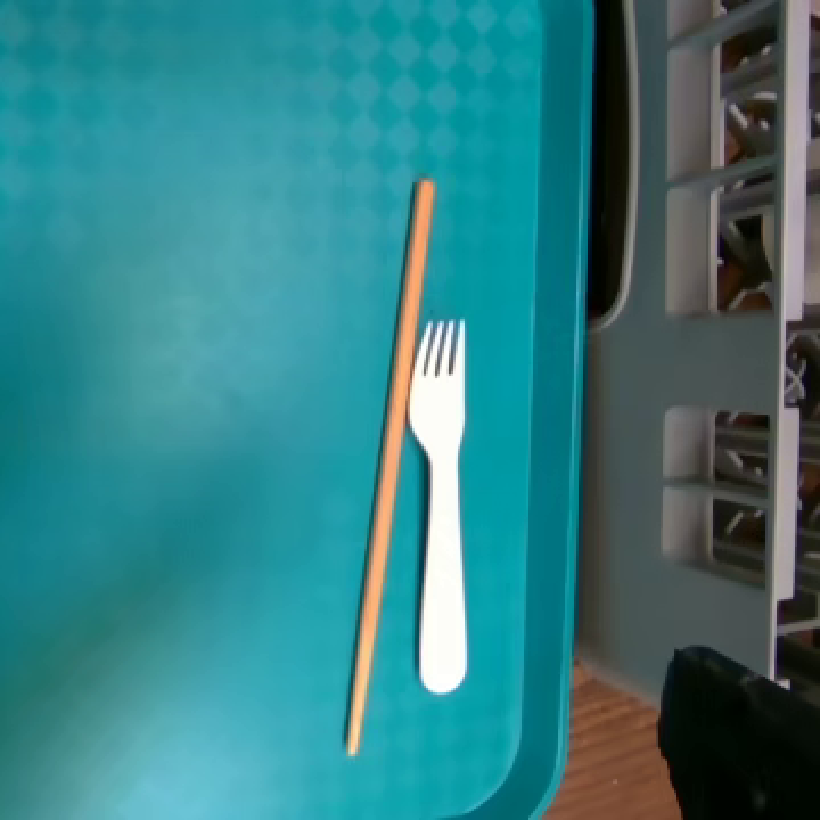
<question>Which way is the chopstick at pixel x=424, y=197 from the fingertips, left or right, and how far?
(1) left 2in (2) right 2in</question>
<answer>2</answer>
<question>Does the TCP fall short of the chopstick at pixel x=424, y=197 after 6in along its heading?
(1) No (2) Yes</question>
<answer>2</answer>
